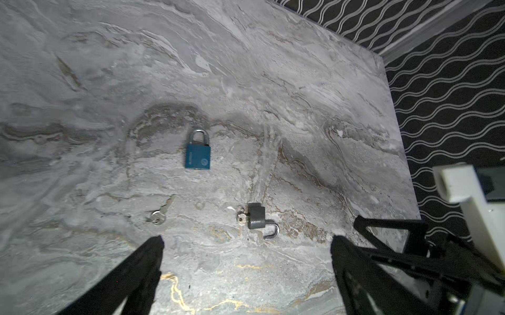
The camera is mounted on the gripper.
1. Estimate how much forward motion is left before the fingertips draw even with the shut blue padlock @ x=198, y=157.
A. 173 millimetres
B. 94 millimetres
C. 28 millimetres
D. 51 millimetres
A
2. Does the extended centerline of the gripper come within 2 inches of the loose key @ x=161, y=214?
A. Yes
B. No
B
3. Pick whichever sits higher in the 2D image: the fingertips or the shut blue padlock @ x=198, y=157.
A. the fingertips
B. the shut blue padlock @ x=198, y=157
B
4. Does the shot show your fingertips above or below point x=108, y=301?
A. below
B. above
B
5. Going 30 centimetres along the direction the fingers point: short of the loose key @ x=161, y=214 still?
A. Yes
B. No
B
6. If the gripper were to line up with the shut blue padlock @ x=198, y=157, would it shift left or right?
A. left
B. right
A
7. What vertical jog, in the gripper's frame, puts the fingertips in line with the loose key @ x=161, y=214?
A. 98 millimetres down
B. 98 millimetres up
A
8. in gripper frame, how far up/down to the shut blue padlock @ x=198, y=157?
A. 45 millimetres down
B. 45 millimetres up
A
